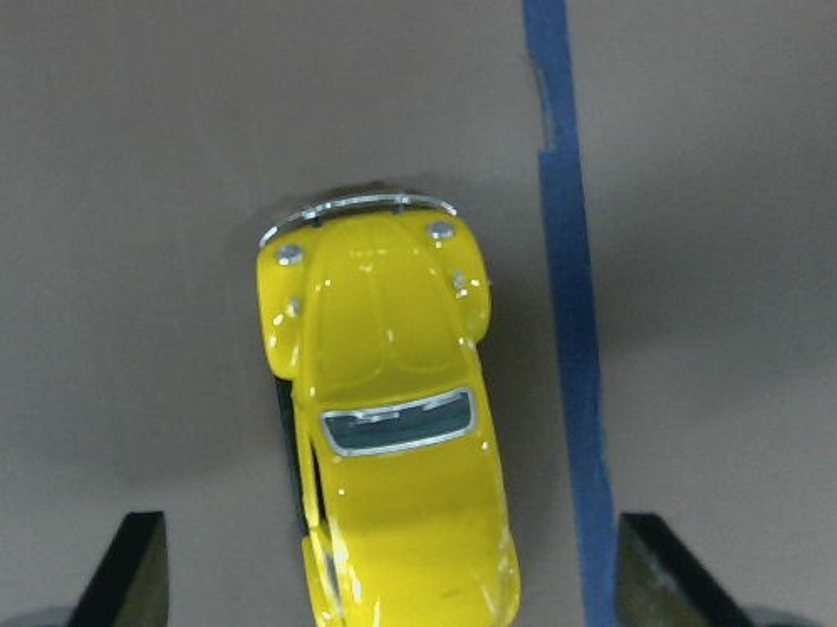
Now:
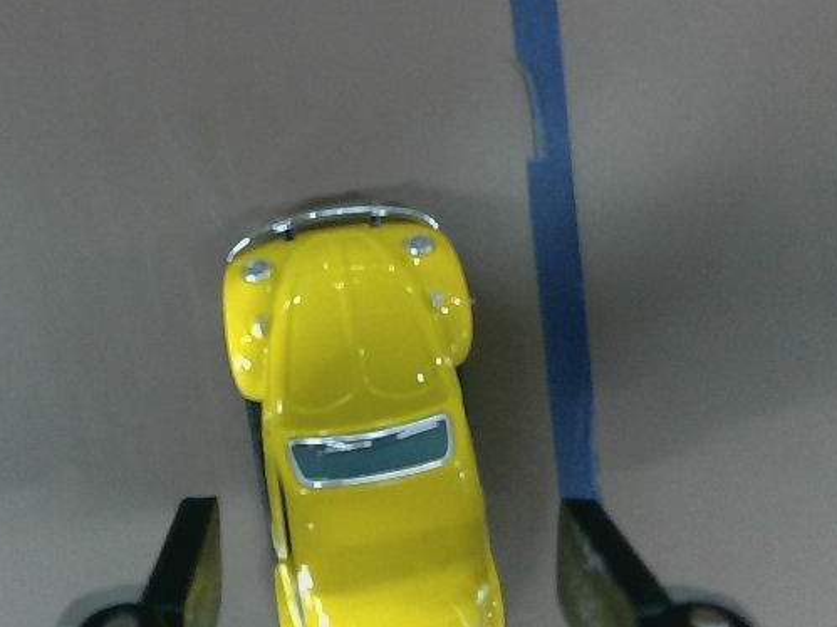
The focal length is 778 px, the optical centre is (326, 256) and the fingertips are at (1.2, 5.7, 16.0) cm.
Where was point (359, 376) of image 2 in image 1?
[387, 352]
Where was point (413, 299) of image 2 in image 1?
[436, 280]
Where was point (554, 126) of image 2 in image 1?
[563, 119]
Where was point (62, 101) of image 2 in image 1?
[103, 96]
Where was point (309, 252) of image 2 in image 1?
[338, 237]
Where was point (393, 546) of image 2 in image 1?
[419, 511]
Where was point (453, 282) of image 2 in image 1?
[473, 265]
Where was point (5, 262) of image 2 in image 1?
[47, 249]
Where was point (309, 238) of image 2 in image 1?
[337, 224]
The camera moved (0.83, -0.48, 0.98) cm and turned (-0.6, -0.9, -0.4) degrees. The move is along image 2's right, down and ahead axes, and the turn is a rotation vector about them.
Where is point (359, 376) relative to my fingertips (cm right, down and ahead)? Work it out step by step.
Same point in image 1: (387, 352)
Lens distortion: small
Corrected for the turn = (387, 352) rotated by (0.6, 0.9, 0.4) degrees = (399, 344)
Disparity in x = 399 - 359 = 40 px
Pixels from centre = 399 - 326 = 73 px
Depth = (focal length * move right - pixels from centre * move ahead) / disparity = (778 * 0.83 - 73 * 0.98) / 40 = (645.74 - 71.54) / 40 = 574.2 / 40 = 14.4 cm
Right of the camera = (x - centre x) * depth / focal length = (359 - 326) * 14.4 / 778 = 0.6 cm
Down from the camera = (y - centre y) * depth / focal length = (376 - 256) * 14.4 / 778 = 2.2 cm
From the fingertips = (right, down, depth) - fingertips = (0.6, 2.2, 14.4) - (1.2, 5.7, 16.0) = (-0.6, -3.5, -1.6) cm
Would closing now pinch that exact spot? no
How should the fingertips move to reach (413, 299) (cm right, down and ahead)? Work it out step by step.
Same point in image 1: (436, 280)
Lens distortion: small
Corrected for the turn = (436, 280) rotated by (0.6, 0.9, 0.4) degrees = (448, 273)
Disparity in x = 448 - 413 = 35 px
Pixels from centre = 448 - 326 = 122 px
Depth = (focal length * move right - pixels from centre * move ahead) / disparity = (778 * 0.83 - 122 * 0.98) / 35 = (645.74 - 119.56) / 35 = 526.18 / 35 = 15.0 cm
Right of the camera = (x - centre x) * depth / focal length = (413 - 326) * 15.0 / 778 = 1.7 cm
Down from the camera = (y - centre y) * depth / focal length = (299 - 256) * 15.0 / 778 = 0.8 cm
From the fingertips = (right, down, depth) - fingertips = (1.7, 0.8, 15.0) - (1.2, 5.7, 16.0) = (0.5, -4.9, -1.0) cm
Would closing now pinch that exact spot? no
